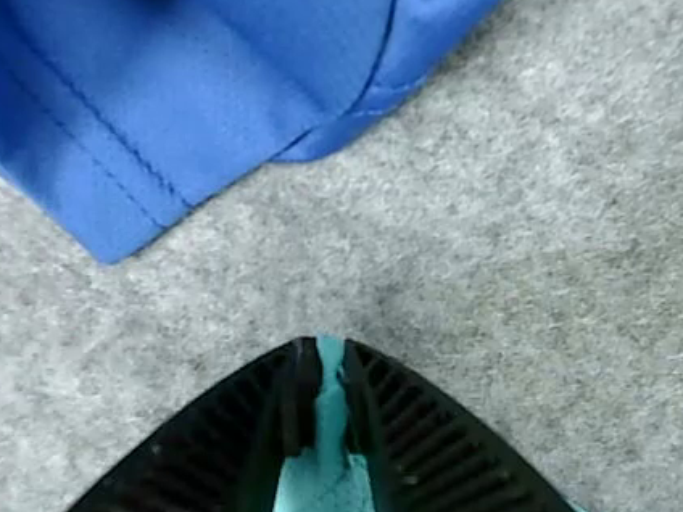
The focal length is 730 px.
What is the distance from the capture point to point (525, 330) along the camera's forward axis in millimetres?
147

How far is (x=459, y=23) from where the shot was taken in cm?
9.7

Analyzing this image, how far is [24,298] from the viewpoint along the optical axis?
0.141 metres

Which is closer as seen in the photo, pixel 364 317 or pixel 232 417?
pixel 232 417

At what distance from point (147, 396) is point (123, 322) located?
1.7 cm

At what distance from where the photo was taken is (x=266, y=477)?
104mm

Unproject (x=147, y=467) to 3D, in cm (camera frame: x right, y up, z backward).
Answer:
(-2.5, -2.7, -9.6)

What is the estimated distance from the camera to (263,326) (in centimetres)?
14.5

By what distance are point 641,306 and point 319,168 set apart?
0.232 ft

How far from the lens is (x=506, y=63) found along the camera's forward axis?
0.413 ft

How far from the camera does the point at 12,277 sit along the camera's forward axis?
5.49 inches

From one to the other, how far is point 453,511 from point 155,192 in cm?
7.2

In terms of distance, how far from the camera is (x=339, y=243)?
0.138m

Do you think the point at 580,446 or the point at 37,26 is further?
the point at 580,446

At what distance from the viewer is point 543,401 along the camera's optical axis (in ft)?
0.507

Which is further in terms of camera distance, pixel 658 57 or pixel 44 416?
pixel 44 416

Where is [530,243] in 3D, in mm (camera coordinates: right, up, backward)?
(36, 2, -140)

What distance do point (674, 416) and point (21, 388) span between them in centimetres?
13.6

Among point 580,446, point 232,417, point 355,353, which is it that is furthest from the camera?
point 580,446

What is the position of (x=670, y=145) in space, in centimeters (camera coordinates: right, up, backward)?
(6.0, 2.0, -13.3)

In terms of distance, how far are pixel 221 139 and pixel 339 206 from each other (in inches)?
1.00

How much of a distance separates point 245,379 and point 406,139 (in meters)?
0.051

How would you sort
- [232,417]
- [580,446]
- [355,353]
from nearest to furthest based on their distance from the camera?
[232,417]
[355,353]
[580,446]
